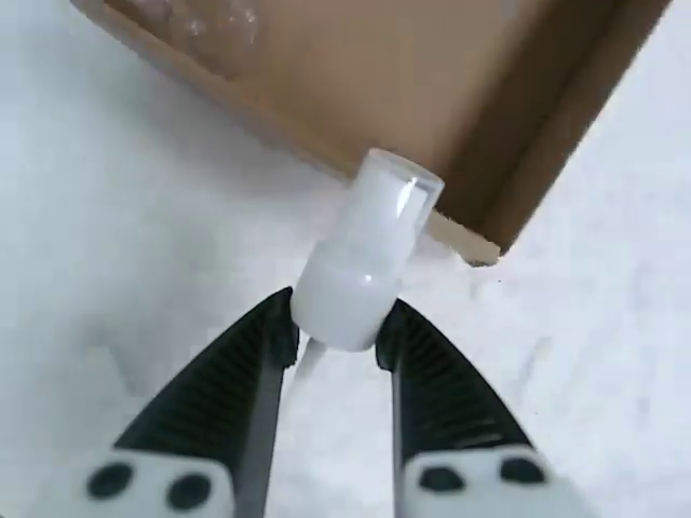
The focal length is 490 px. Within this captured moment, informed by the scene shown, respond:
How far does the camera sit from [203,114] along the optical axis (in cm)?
18.9

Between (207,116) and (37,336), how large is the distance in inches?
4.44

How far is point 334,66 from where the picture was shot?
0.190 metres

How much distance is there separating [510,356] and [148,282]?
146 mm

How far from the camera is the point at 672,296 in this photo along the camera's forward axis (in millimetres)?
191

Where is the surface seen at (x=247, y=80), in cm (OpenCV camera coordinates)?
(-4.2, -7.0, 19.1)

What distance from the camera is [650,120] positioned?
19.3cm

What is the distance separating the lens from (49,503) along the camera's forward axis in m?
0.069

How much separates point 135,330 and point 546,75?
0.618 feet

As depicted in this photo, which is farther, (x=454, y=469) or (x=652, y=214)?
(x=652, y=214)

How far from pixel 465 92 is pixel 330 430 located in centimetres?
14.3

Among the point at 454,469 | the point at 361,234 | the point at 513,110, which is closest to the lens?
the point at 454,469

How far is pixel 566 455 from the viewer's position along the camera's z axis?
19.4cm

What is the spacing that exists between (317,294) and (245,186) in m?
0.081

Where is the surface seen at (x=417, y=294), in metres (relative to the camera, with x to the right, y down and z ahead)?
(0.024, 0.014, 0.195)

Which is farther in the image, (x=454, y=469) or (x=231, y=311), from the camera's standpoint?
(x=231, y=311)

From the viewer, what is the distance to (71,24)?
0.620 feet

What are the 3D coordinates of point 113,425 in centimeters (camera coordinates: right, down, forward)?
(-9.7, 6.7, 19.6)

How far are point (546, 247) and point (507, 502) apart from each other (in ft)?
0.461

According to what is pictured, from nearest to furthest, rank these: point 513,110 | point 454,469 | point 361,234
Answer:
point 454,469
point 361,234
point 513,110

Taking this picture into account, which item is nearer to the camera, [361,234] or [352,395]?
[361,234]

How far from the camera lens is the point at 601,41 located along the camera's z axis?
0.597 feet

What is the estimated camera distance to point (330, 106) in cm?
19.1
